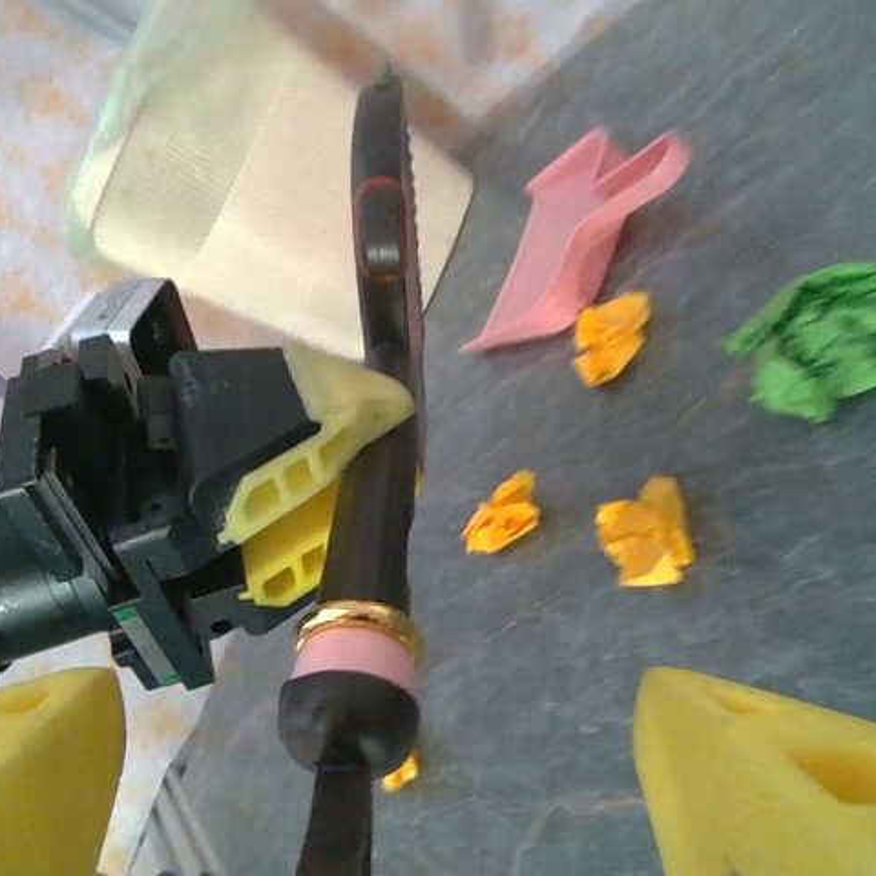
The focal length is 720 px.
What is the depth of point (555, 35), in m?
0.625
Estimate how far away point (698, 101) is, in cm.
41.2
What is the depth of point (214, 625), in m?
0.209
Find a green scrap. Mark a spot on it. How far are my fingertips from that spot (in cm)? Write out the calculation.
Where the fingertips would meet: at (380, 700), depth ≈ 9.3 cm
Green scrap: at (822, 345), depth ≈ 24.9 cm
Forward = object depth - fingertip depth = 24.9 - 9.3 = 15.6 cm
Right of the fingertips ≈ 15.6 cm
Down from the fingertips ≈ -6.6 cm
Total distance = sqrt(forward^2 + right^2 + down^2) = sqrt(15.6^2 + 15.6^2 + (-6.6)^2) = 23.0 cm
